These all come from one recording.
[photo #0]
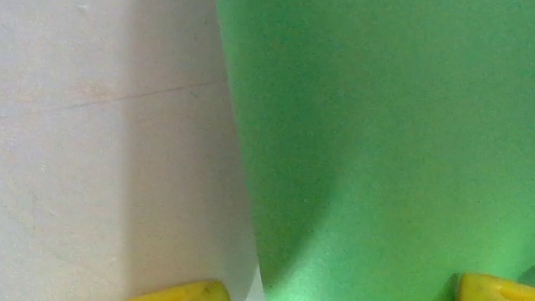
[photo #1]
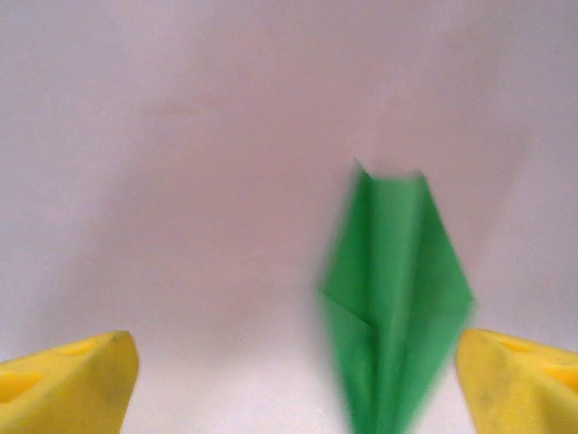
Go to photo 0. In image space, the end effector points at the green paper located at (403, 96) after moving up.
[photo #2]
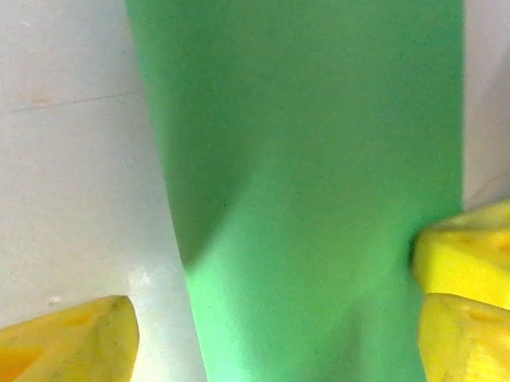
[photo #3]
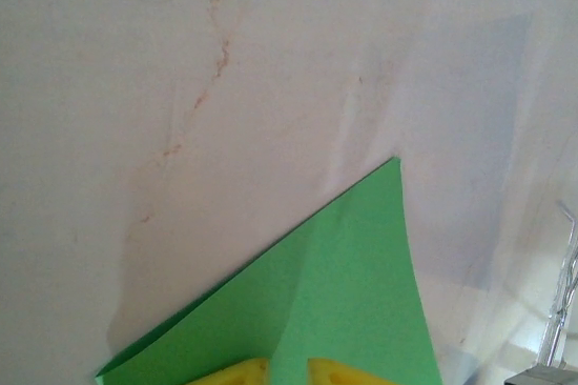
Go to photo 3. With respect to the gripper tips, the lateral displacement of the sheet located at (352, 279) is 2 cm to the right.
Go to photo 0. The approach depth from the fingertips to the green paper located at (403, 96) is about 1 cm.
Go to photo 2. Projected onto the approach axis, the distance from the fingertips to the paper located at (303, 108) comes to 3 cm.
